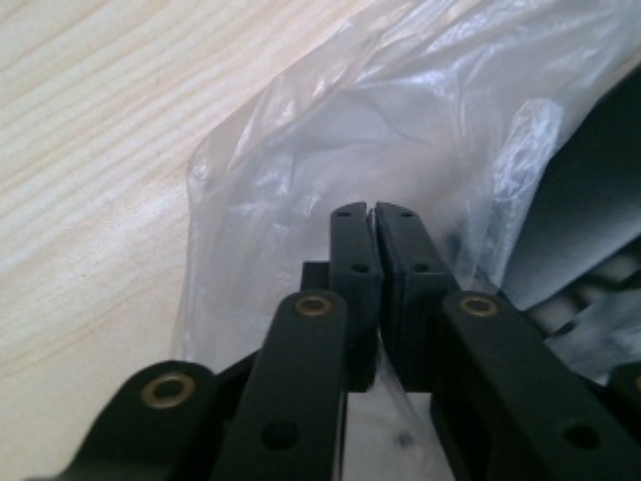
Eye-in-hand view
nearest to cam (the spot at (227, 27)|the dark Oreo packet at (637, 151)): The dark Oreo packet at (637, 151)
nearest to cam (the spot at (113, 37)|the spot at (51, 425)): The spot at (51, 425)
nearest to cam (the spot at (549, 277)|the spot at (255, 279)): The spot at (549, 277)
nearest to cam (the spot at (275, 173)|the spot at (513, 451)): The spot at (513, 451)
